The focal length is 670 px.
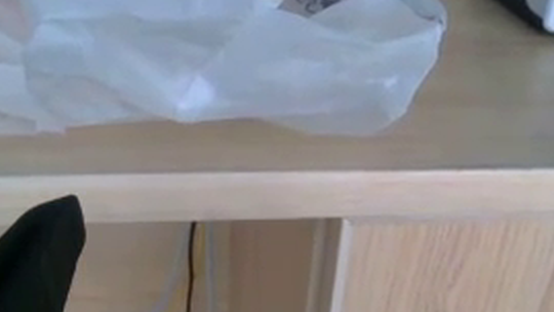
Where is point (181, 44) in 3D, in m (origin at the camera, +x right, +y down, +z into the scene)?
(-0.023, -0.027, 0.168)

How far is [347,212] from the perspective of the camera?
237 millimetres

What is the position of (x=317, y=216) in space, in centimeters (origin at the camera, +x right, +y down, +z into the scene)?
(1.4, 2.2, 23.9)

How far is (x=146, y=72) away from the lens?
0.567ft

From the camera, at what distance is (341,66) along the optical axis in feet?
0.576

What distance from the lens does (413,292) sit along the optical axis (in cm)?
26.4

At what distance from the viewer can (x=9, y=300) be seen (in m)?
0.095

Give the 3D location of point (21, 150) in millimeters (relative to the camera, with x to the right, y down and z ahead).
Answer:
(-90, -1, 238)

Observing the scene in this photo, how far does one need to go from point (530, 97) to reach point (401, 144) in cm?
8.2

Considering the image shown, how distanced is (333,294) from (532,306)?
8.9 centimetres

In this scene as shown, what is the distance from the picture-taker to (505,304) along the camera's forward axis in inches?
10.79

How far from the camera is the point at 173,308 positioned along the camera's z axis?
823 mm

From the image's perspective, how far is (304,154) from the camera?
0.786ft

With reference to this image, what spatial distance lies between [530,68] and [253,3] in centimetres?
20.3

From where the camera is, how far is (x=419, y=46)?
185 mm
